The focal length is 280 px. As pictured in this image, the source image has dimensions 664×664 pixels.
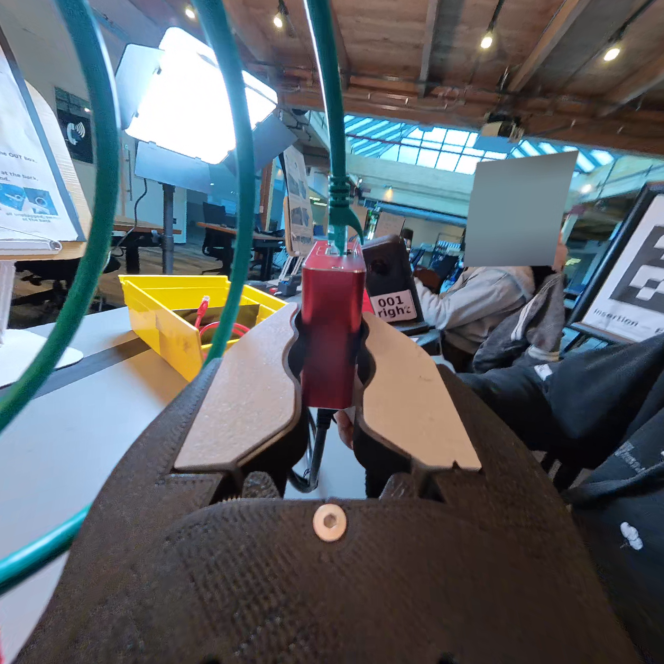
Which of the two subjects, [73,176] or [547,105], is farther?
[547,105]

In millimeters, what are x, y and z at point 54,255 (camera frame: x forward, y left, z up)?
(374, 373, 103)

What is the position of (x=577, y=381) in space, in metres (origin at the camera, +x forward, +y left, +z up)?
(0.347, -0.305, -0.061)

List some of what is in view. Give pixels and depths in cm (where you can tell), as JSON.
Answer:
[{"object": "large bright light panel", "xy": [194, 100], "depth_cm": 53.4}, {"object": "wooden beam ceiling", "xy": [388, 54], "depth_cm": 377.7}, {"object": "skylight", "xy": [431, 144]}, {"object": "framed sign", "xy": [628, 273], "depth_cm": 55.3}]

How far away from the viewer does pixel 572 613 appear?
0.140ft

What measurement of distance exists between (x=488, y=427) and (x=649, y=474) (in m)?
0.281

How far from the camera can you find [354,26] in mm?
3467

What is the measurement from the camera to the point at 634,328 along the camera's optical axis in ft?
1.779

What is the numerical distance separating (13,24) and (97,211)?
5.645 metres

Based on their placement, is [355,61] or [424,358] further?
[355,61]

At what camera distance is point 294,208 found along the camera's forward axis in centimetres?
116.8

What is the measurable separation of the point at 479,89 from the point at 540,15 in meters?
0.999

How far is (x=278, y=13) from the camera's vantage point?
344.1cm

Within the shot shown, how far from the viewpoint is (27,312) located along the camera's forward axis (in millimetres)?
1937

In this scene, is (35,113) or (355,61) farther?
(355,61)

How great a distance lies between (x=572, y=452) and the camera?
347mm

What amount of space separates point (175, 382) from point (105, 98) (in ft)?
1.332

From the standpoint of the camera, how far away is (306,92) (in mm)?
4616
